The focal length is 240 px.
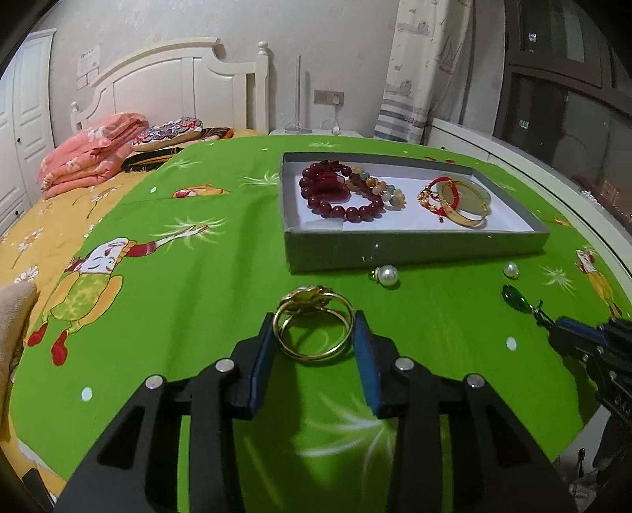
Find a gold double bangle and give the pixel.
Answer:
[314,332]

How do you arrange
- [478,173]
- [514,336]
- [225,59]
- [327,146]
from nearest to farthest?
[514,336], [478,173], [327,146], [225,59]

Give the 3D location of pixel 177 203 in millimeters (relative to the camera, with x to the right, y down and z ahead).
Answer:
(-151, -61, 232)

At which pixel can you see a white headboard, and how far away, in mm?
(178, 91), 997 mm

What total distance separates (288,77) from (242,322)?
1.41 m

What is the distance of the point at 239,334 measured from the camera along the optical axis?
123 millimetres

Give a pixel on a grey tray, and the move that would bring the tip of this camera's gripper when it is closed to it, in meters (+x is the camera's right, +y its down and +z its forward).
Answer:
(415, 249), offset (0.069, -0.042, 0.028)

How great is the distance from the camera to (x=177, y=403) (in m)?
0.06

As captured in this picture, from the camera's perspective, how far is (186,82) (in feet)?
3.19

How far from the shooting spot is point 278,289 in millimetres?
150

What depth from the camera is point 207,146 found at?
421mm

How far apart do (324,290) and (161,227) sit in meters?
0.17

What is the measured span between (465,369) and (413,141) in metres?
1.02

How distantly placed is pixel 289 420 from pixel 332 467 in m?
0.03

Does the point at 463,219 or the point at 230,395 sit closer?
the point at 230,395

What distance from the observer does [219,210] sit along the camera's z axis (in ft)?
0.72

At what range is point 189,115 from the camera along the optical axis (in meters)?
1.11

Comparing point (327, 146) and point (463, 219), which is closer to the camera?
point (463, 219)

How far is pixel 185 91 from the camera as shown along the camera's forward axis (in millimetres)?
1009

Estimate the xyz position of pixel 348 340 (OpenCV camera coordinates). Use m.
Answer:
(0.017, 0.042, 0.122)
